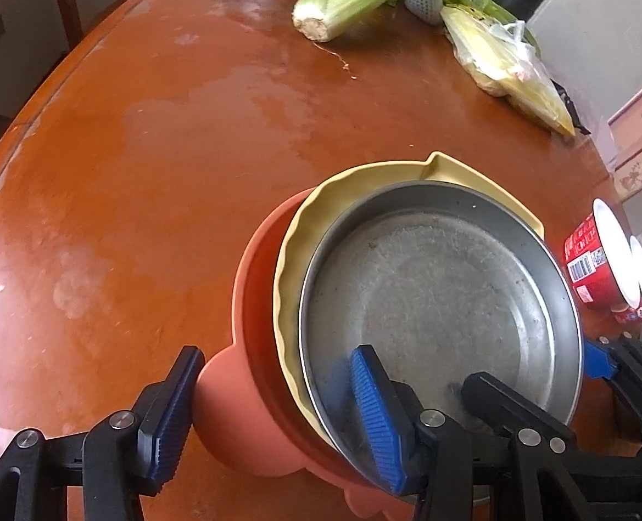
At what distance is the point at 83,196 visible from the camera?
131 mm

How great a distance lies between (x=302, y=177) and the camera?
0.180 meters

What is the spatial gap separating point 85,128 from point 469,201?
20.3 cm

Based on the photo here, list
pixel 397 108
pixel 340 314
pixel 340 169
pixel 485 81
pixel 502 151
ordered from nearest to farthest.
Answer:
pixel 340 314 → pixel 340 169 → pixel 397 108 → pixel 502 151 → pixel 485 81

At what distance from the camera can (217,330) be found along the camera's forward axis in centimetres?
13.2

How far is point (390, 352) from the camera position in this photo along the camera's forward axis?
0.125 meters

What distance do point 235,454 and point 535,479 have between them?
3.63 inches

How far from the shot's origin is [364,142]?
8.33 inches

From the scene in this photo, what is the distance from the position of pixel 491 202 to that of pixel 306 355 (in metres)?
0.108

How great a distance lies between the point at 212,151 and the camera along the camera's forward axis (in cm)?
16.7

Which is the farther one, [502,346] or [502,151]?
[502,151]

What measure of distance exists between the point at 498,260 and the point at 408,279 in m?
0.052

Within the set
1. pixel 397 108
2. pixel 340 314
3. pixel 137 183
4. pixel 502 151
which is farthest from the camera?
pixel 502 151

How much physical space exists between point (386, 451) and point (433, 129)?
0.807 feet

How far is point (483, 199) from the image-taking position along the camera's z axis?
143mm

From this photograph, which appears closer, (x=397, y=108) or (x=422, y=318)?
(x=422, y=318)

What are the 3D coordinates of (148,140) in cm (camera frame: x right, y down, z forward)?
(-9.0, -6.5, 15.6)

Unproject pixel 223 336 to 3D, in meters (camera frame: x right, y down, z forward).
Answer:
(-0.040, 0.031, 0.132)

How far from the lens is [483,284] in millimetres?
146

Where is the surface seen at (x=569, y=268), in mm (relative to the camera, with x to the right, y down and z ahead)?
(232, 6, 253)

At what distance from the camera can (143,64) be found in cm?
17.7

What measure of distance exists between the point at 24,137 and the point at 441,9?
0.503 m

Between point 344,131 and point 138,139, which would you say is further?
point 344,131
